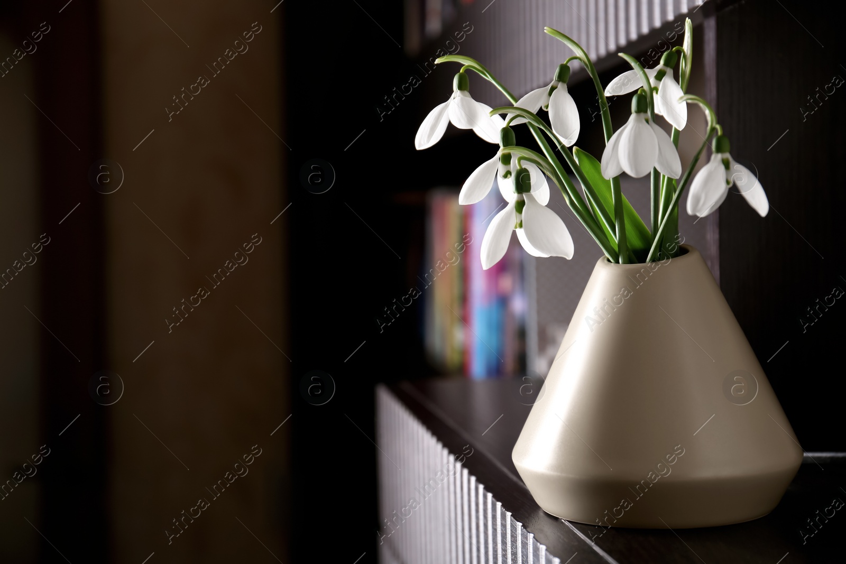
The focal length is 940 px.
How far apart are the beige ceramic vase at [656, 407] and the green flower stem at [606, 130] in real space, point to point? A rough figure will do. Tell me briefly. Looks like 11 centimeters.
Give me the range from the camera to the green flower stem at [606, 130]. A rough figure will do. Answer in a sentence. It's about 39 centimeters away.
Along the viewing direction, how far away is the bouquet of snowdrops? A rough figure will do. Tell me briefly. 41 centimeters or so.
How far off is the snowdrop flower at [526, 227] from the green leaf at [607, 200]? A rough figure will do. Answer in a sentence. It's about 6 centimeters.
